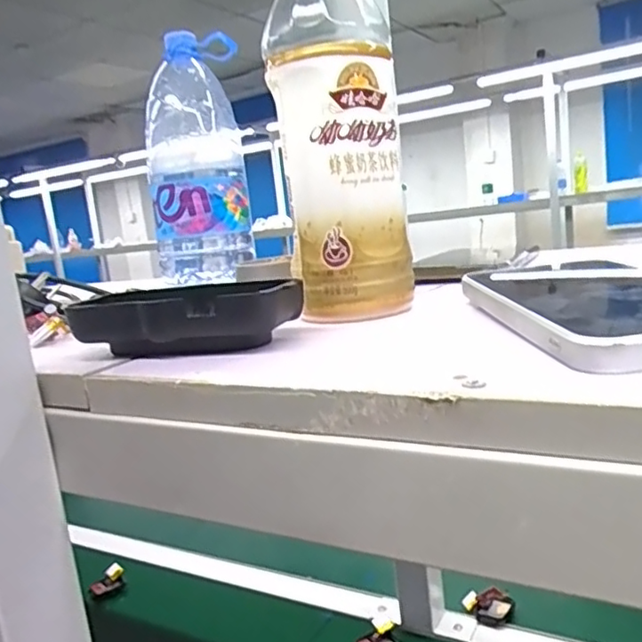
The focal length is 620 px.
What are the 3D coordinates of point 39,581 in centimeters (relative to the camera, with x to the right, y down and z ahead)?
(-12.7, 11.7, 28.0)

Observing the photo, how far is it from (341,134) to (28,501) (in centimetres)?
22.1

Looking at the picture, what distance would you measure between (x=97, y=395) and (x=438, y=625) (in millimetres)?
571

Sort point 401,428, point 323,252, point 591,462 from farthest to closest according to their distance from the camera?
point 323,252 → point 401,428 → point 591,462

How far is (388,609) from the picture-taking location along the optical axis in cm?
73.6

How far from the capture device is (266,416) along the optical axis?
223 millimetres

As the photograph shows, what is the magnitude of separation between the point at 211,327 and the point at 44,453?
3.74 inches

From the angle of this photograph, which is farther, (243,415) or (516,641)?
(516,641)

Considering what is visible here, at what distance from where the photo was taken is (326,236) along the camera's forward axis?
313 mm

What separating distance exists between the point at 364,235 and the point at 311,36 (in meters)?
0.100

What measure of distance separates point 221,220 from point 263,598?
1.590 ft

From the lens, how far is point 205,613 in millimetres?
801

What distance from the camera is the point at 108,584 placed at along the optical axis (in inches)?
33.08

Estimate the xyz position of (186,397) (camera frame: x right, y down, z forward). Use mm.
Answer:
(-52, 30, 242)

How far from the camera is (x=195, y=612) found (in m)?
0.806

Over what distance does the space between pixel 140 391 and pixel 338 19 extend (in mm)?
199

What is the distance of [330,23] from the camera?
0.299 m

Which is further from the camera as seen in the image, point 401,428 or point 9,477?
point 9,477

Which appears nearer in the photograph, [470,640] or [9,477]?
[9,477]

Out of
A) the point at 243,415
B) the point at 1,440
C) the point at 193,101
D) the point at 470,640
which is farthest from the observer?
the point at 470,640

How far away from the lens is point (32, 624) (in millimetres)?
281

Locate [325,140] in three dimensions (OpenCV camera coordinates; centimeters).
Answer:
(0.2, -8.8, 30.5)

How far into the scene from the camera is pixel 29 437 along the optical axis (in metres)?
0.277
